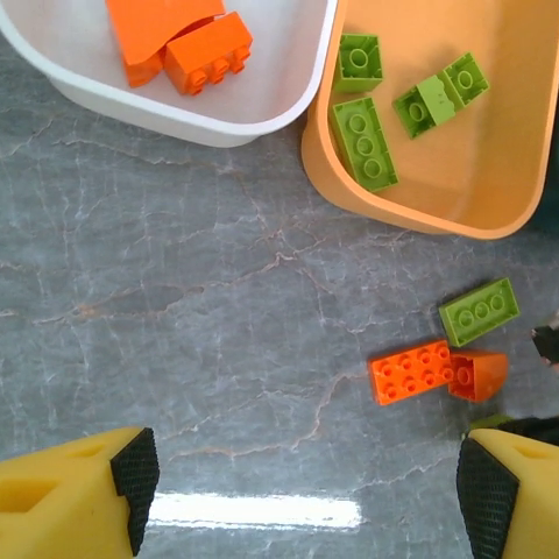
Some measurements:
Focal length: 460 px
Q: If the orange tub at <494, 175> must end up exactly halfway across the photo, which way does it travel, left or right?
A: left
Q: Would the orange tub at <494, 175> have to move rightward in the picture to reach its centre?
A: no
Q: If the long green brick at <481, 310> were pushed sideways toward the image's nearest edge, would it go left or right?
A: right
